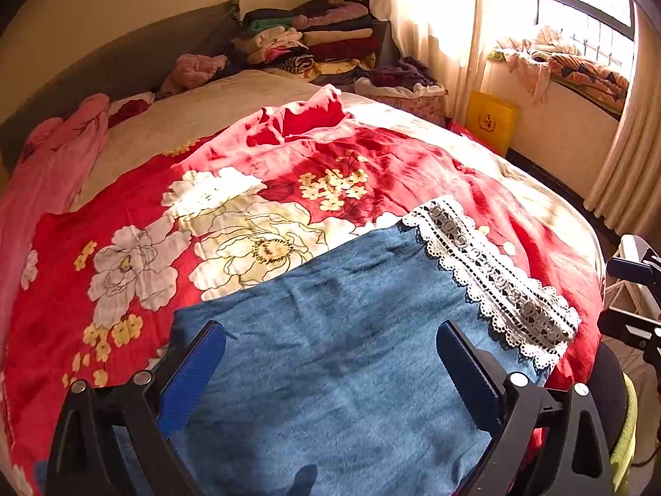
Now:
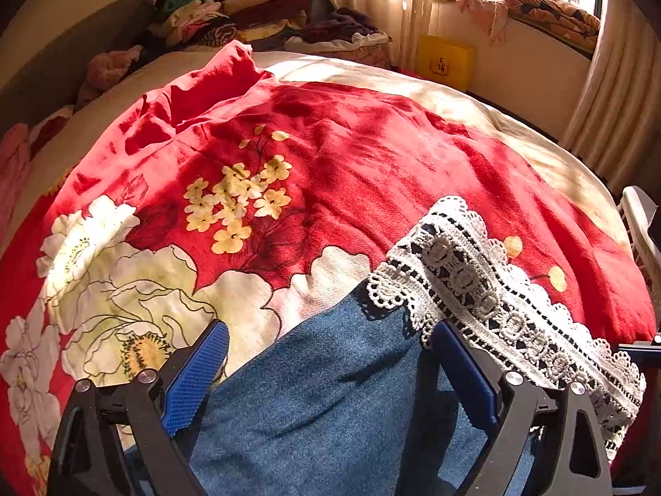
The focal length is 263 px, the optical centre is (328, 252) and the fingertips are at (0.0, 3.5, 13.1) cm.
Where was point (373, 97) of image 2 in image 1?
[420, 145]
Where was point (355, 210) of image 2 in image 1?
[400, 199]
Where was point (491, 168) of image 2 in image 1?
[481, 192]
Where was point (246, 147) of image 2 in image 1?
[340, 161]
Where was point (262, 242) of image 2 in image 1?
[350, 207]
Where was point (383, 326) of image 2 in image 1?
[407, 233]
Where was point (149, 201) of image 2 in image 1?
[273, 178]
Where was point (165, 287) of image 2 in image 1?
[289, 220]
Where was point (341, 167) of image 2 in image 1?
[396, 180]
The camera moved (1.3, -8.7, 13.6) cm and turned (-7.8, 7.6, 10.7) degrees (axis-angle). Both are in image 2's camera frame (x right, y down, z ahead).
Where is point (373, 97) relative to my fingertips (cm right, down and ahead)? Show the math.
Same point in image 1: (420, 145)
Lens distortion: too large to triangulate
Depth by eye ≈ 25.5 cm
Right of the camera ≈ 5.1 cm
Down from the camera ≈ -17.4 cm
Offset = (right, down, depth) - fingertips = (5.1, -17.4, 25.5) - (0.0, 3.5, 13.1) = (5.1, -20.9, 12.4) cm
Would the fingertips close on that exact spot? no
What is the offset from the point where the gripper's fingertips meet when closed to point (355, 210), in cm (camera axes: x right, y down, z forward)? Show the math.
Same point in image 1: (400, 199)
Lens distortion: too large to triangulate
Depth by eye ≈ 15.0 cm
Right of the camera = (x - centre x) * depth / focal length = (355 - 328) * 15.0 / 263 = 1.5 cm
Down from the camera = (y - centre y) * depth / focal length = (210 - 252) * 15.0 / 263 = -2.4 cm
Offset = (right, down, depth) - fingertips = (1.5, -2.4, 15.0) - (0.0, 3.5, 13.1) = (1.5, -5.9, 1.9) cm
Would the fingertips close on that exact spot? no
